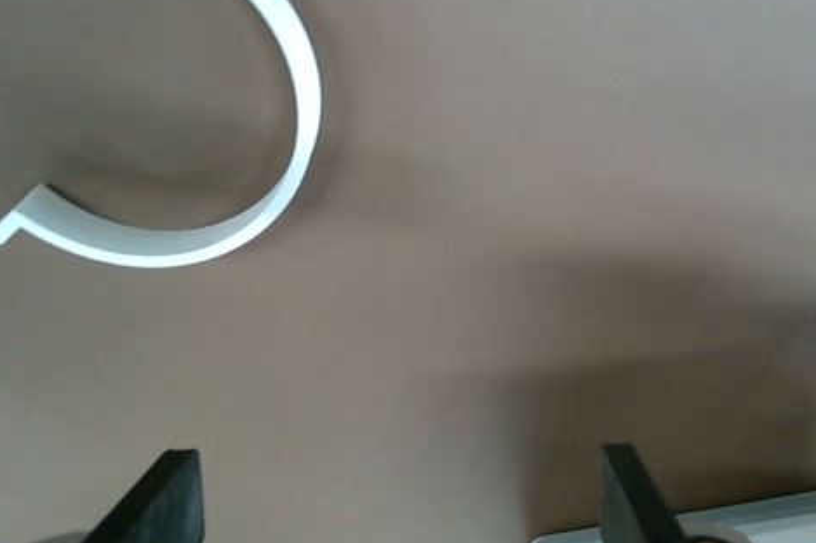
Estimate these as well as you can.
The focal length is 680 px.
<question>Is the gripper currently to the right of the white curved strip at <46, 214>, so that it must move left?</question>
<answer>Yes.</answer>
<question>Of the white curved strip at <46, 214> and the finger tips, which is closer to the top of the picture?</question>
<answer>The white curved strip at <46, 214>.</answer>
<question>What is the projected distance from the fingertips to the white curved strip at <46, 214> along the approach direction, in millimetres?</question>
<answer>154 millimetres.</answer>
